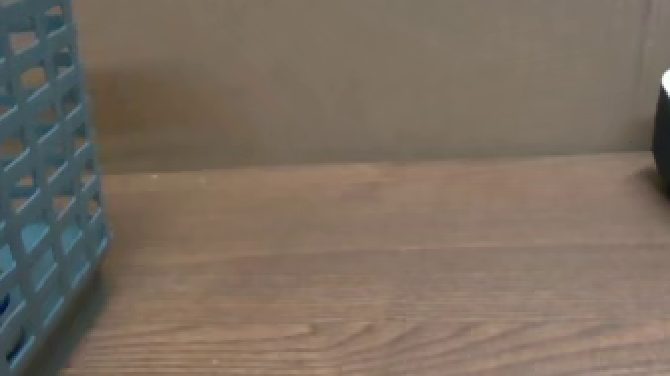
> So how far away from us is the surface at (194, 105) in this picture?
65.5 cm
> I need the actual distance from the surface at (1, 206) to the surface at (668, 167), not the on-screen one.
46.6 cm
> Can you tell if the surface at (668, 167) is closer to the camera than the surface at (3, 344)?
nope
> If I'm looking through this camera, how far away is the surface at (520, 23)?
57.5 cm
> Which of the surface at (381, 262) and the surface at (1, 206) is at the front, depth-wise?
the surface at (1, 206)
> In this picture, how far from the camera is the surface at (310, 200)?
56.8 cm
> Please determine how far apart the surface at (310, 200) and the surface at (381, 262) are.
12.4 cm
